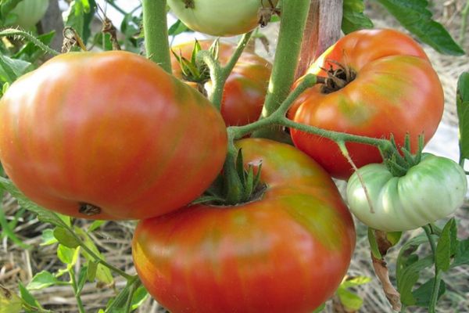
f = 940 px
The ripe red tomato at (x=370, y=98) to the green unripe tomato at (x=406, y=194), how far? I need it in cm. Return JSON.
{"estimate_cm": 6.8}
The tomato stem at (x=301, y=127) to the green tomato calyx at (x=234, y=184), how far? I need it in cm. Return JSON.
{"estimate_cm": 4.6}
Edge to edge, how wide is the ripe red tomato at (x=370, y=98)? I need it in cm. Return JSON.
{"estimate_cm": 8.4}
Longest visible extent of the green unripe tomato at (x=406, y=194)? I need it in cm. Return JSON.
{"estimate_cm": 5.8}
